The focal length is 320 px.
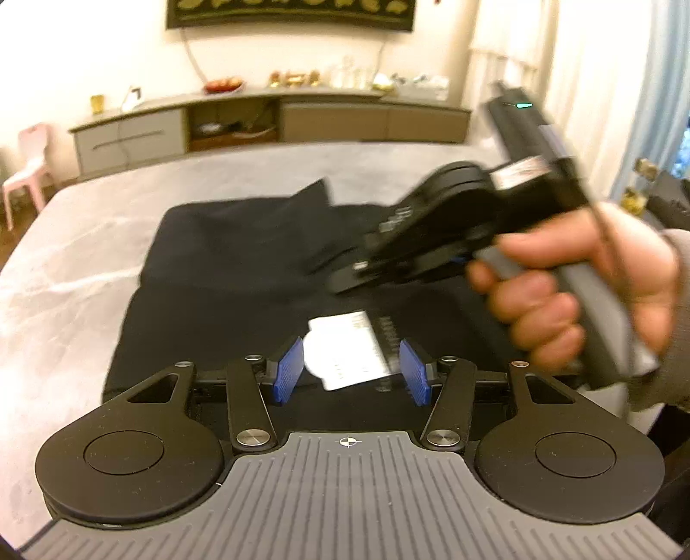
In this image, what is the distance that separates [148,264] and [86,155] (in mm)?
1589

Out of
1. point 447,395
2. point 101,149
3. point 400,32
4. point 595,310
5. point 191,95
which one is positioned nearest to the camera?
point 447,395

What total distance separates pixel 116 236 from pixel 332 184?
289 mm

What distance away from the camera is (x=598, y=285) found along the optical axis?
0.451 ft

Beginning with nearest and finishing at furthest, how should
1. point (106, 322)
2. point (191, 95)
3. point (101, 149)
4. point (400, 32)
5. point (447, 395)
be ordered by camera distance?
point (447, 395) → point (106, 322) → point (101, 149) → point (191, 95) → point (400, 32)

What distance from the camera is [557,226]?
0.469ft

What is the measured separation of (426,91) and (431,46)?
14.96 inches

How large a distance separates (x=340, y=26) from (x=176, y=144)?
3.897 ft

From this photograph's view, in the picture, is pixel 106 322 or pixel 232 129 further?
pixel 232 129

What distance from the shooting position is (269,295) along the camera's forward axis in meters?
0.250

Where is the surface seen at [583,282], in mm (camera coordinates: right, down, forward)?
(124, 6, 141)

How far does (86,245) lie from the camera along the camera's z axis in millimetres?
280

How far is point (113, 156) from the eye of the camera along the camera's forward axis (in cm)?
122.6

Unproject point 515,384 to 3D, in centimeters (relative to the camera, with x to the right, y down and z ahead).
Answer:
(4.7, 3.3, 8.1)

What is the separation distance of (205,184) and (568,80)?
7.606ft

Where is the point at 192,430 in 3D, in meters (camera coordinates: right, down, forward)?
(-0.038, 0.038, 0.063)

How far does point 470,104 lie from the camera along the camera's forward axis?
1876 mm

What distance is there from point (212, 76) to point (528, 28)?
201.9 centimetres

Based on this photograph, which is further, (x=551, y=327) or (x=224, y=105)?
(x=224, y=105)

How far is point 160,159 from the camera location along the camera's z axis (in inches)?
53.07

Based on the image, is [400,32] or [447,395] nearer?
[447,395]

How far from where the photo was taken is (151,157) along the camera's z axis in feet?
4.342

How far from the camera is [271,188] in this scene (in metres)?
0.410
